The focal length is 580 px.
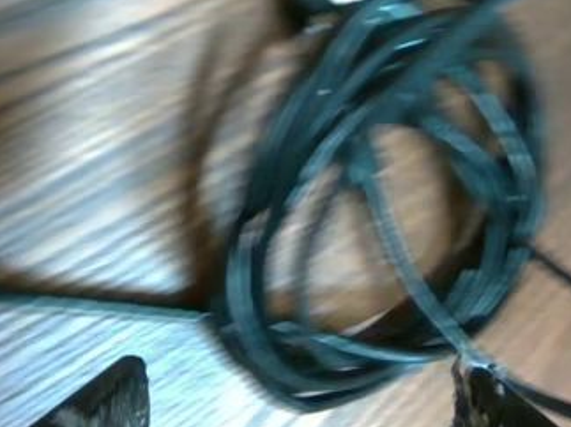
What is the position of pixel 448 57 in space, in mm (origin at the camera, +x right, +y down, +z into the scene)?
(46, -45, 160)

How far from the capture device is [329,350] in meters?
0.174

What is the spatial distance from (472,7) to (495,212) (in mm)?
69

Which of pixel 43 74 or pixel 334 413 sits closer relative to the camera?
pixel 43 74

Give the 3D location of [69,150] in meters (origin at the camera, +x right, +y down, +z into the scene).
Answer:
(-0.047, -0.014, 0.126)

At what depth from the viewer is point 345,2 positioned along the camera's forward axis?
0.146 m

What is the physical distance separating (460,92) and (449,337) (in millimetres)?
82

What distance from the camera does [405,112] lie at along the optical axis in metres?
0.163

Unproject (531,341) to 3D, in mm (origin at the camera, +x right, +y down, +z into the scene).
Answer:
(103, 54, 238)

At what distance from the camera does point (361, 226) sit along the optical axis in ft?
0.570

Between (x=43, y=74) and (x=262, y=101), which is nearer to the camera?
(x=43, y=74)

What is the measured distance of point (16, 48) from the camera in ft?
0.378

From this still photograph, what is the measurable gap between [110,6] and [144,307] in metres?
0.072

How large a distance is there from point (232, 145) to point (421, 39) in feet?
0.199

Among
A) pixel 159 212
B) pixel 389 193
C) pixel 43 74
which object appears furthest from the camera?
pixel 389 193

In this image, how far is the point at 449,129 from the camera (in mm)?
173

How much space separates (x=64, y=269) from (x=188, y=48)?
58 mm

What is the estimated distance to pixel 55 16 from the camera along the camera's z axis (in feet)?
0.383

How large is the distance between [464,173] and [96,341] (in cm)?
12.0

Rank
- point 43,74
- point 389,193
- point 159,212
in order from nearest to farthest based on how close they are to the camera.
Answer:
point 43,74 → point 159,212 → point 389,193

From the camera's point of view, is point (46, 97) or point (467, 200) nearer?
point (46, 97)

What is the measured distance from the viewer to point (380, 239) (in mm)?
178

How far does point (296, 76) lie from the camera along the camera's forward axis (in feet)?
0.484
